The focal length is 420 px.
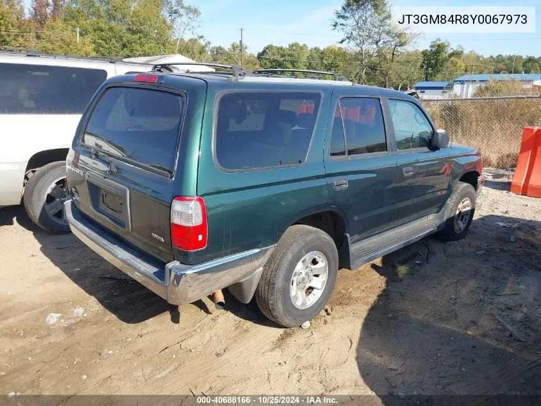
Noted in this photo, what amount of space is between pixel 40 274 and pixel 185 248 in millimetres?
2602

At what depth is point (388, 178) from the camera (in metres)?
3.96

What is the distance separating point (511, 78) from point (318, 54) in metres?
48.3

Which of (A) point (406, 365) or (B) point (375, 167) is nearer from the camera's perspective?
(A) point (406, 365)

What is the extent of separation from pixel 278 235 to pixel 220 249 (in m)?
0.52

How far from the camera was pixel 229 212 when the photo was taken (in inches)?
109

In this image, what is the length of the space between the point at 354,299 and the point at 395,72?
31.0 metres

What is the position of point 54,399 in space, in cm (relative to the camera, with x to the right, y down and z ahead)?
(-141, 128, 275)

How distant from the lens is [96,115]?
367cm

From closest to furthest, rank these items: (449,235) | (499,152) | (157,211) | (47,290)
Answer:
(157,211) → (47,290) → (449,235) → (499,152)

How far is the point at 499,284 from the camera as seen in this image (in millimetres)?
4404

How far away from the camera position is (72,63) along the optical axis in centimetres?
545

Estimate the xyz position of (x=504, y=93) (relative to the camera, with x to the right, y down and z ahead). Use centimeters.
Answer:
(755, -354, 1365)

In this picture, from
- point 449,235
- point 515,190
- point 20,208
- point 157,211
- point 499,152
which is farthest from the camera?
point 499,152

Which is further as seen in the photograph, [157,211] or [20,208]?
[20,208]

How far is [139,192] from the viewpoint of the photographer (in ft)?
9.44

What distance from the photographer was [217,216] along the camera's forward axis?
271 centimetres

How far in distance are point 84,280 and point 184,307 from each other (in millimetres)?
1206

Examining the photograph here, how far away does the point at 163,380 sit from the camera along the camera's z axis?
9.66 ft

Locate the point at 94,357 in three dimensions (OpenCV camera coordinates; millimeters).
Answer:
(-1314, 1153, 3151)

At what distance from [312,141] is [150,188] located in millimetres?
1313

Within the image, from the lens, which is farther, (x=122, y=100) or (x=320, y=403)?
(x=122, y=100)

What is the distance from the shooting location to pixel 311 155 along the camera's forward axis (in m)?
3.31
